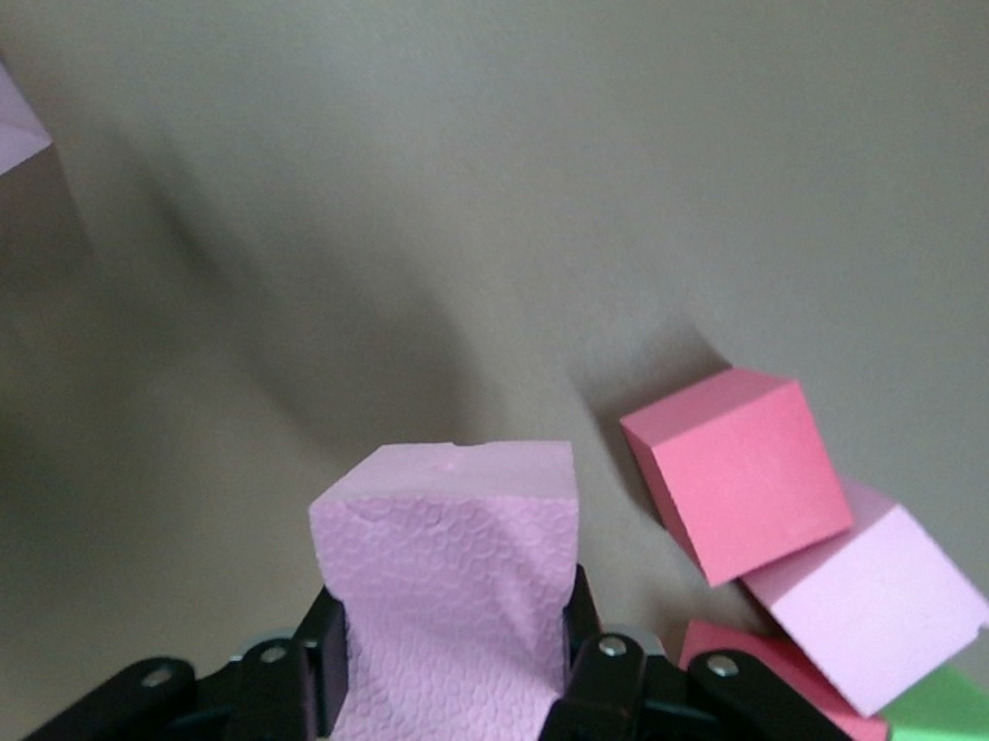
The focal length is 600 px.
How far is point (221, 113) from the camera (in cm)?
26.8
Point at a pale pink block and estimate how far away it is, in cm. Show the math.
Pixel: (873, 601)
Edge pixels: (805, 651), (931, 541)
Size in the image = √((931 − 805)² + (651 − 541)²) = 167 px
Actual size ≈ 6.2 cm
Depth = focal length × actual size ÷ size in the image = 600 × 6.2 ÷ 167 = 22.3 cm
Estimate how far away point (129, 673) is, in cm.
10.5
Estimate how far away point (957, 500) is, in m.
0.280
